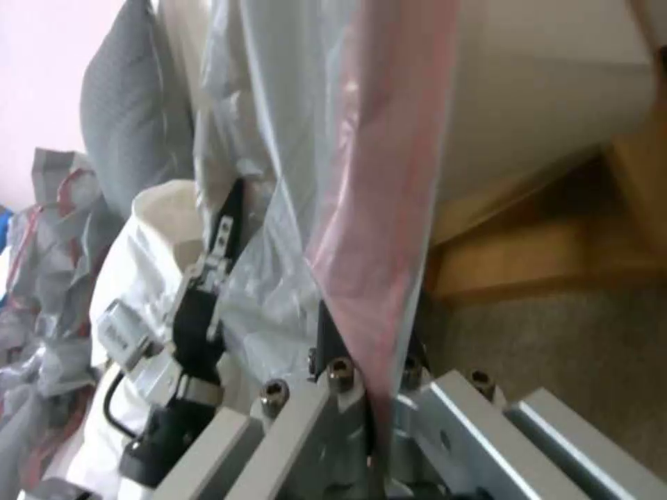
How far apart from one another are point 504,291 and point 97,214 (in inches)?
33.03

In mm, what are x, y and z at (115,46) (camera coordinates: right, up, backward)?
(-410, 289, -630)

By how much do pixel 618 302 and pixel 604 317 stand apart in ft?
0.081

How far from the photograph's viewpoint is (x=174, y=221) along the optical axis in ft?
1.394

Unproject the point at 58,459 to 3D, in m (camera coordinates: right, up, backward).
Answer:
(-0.464, -0.263, -0.565)

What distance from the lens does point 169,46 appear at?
667mm

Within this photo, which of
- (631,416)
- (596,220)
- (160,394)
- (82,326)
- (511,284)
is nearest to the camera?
(160,394)

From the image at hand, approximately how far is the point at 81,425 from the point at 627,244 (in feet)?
2.959

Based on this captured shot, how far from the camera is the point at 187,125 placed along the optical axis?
696 mm

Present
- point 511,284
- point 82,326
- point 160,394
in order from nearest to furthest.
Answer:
point 160,394 < point 511,284 < point 82,326

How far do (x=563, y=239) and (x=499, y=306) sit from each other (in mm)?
160

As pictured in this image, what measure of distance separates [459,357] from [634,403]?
0.286 meters

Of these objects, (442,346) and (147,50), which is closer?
(147,50)

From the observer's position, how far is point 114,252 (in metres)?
0.444

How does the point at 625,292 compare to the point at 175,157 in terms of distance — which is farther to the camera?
the point at 175,157

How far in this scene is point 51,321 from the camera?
2.248ft

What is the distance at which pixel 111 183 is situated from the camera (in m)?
0.667

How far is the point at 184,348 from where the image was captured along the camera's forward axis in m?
0.271

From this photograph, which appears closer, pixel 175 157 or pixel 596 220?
pixel 596 220

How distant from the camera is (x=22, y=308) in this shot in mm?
737

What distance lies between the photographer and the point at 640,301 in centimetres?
50.1

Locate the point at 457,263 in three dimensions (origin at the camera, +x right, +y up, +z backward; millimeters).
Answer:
(265, -19, -726)

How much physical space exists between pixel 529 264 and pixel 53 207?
3.408 ft
